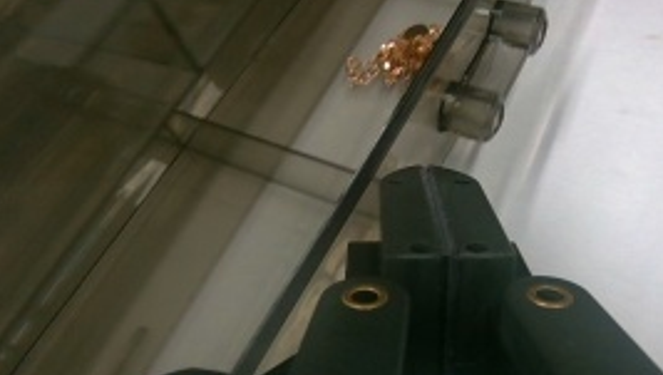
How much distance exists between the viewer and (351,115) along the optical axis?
14.4 centimetres

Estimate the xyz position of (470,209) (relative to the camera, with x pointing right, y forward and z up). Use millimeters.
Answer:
(23, 87, -4)

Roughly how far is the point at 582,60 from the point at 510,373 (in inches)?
3.73

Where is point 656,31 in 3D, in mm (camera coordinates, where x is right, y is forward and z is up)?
(82, 130, 40)

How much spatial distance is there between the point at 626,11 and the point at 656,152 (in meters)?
0.046

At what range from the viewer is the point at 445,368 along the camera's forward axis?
73 mm

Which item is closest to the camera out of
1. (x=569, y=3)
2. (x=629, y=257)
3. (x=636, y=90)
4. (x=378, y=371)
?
(x=378, y=371)

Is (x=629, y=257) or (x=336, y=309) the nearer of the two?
(x=336, y=309)

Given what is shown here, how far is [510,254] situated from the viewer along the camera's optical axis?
2.84 inches

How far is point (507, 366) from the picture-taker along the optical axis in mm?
68

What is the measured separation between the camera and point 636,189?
0.360ft

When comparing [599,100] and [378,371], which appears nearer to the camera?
[378,371]

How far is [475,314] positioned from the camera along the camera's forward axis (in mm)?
72

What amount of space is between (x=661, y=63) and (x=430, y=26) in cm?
6.0

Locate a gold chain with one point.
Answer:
(396,53)

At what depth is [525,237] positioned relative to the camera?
0.111 metres

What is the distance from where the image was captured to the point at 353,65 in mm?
153

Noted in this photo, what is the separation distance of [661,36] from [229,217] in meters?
0.117
